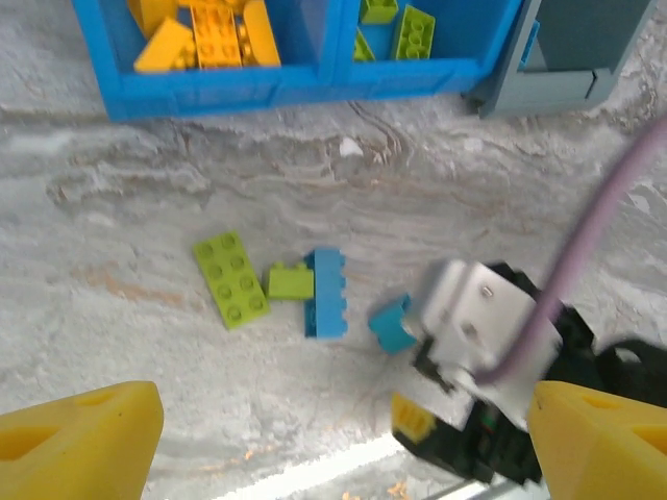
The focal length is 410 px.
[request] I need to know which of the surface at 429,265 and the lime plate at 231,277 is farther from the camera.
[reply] The surface at 429,265
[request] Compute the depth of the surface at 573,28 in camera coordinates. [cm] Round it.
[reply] 42 cm
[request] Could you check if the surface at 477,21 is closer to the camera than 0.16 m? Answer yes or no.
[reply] No
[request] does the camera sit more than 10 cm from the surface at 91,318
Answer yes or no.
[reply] Yes
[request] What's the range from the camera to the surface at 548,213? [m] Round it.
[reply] 0.42 m
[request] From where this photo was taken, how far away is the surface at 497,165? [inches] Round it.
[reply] 16 in
